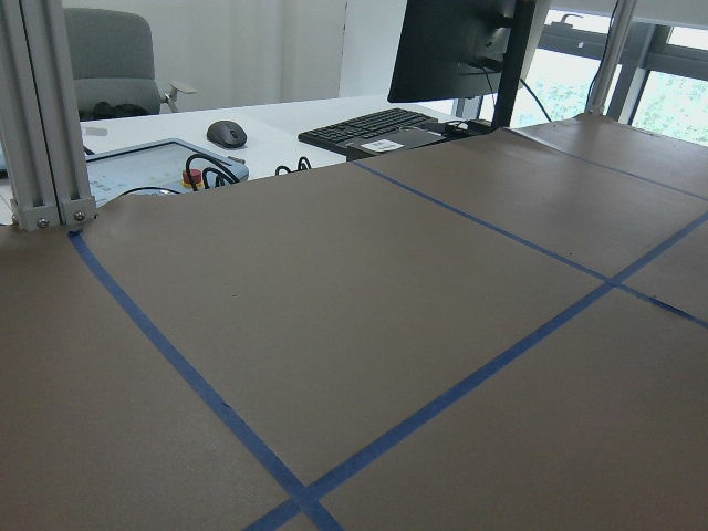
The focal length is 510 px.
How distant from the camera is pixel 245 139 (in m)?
1.05

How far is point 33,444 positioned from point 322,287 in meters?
0.24

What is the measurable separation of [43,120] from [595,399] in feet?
1.63

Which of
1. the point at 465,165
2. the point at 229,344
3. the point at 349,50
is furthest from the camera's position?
the point at 349,50

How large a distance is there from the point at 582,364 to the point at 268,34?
90.54 inches

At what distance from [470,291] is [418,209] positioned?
0.592ft

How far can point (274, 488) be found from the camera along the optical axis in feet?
0.91

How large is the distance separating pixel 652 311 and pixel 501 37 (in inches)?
31.20

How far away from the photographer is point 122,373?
0.34 meters

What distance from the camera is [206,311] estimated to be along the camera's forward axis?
409 mm

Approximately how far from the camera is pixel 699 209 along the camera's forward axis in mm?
741

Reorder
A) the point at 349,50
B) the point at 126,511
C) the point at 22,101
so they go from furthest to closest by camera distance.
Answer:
the point at 349,50
the point at 22,101
the point at 126,511

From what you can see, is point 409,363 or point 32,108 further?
point 32,108

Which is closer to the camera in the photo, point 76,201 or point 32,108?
point 32,108

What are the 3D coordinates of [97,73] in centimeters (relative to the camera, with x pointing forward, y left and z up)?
(186.5, 93.2, 70.7)

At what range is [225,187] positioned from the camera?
2.062 ft

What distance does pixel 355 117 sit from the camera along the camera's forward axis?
1.35m

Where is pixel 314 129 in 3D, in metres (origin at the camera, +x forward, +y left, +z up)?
(1.159, 0.089, 0.311)

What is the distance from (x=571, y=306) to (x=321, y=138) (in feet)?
2.51

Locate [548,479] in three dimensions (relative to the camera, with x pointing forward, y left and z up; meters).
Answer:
(0.302, -0.114, -0.125)

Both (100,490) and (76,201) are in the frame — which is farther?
(76,201)

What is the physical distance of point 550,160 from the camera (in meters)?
0.87

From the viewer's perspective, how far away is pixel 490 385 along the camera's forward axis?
0.37 metres
